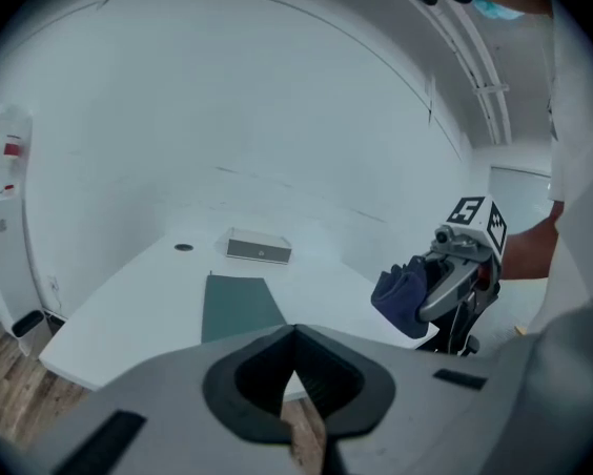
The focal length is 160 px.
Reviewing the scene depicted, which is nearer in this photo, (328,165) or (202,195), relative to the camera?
(202,195)

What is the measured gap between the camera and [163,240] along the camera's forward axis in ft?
1.660

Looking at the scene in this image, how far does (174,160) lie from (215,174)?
18.5 centimetres

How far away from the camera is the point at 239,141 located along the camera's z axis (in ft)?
1.958

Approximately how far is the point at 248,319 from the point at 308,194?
641 millimetres

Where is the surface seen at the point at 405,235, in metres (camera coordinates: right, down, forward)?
(0.883, -0.023, 1.152)

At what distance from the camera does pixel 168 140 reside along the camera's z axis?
484mm

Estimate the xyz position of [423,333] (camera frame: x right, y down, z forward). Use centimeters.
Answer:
(14.8, 10.8, 13.6)

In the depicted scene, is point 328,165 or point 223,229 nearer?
point 223,229

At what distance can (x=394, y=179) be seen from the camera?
974mm

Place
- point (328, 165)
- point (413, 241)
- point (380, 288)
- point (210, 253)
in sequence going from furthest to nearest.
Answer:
point (413, 241)
point (328, 165)
point (210, 253)
point (380, 288)

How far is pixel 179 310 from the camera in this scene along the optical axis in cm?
23.3

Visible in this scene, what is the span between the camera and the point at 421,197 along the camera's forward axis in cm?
114.0

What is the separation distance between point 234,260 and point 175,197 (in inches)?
14.79

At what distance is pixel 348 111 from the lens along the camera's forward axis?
0.740 meters

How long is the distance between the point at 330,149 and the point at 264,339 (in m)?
0.868

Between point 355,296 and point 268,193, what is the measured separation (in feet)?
1.808

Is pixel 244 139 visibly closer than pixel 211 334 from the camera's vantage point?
No

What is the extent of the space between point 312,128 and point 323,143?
89 millimetres

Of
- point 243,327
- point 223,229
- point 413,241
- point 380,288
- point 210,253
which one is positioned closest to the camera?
point 380,288

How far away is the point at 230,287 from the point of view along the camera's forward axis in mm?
348

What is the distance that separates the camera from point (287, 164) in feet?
2.285

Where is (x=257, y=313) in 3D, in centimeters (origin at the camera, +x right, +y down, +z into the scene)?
(-7.7, 14.9, 28.4)
